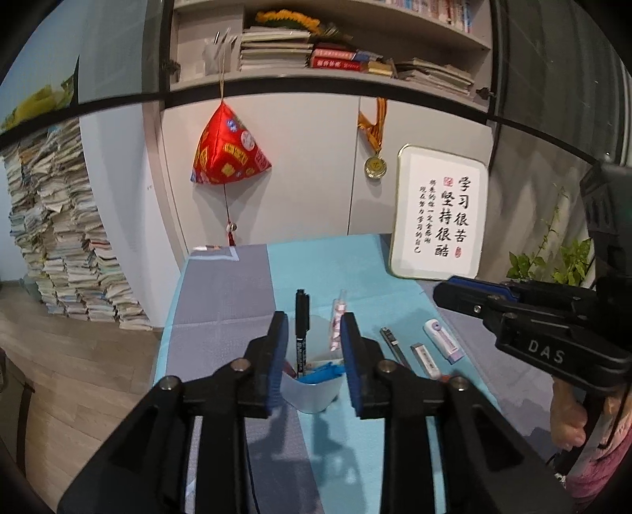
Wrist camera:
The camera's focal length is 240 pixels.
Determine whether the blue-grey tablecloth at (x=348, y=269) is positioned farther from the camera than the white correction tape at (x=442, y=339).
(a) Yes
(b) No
a
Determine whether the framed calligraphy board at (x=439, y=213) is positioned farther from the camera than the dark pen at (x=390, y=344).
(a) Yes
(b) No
a
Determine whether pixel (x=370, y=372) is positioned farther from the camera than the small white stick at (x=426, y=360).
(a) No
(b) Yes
a
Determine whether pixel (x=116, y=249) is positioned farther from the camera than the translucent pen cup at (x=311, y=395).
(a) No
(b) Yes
b
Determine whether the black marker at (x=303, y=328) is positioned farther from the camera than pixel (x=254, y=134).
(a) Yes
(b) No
b
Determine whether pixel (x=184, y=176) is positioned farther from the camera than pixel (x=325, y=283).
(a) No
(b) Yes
b
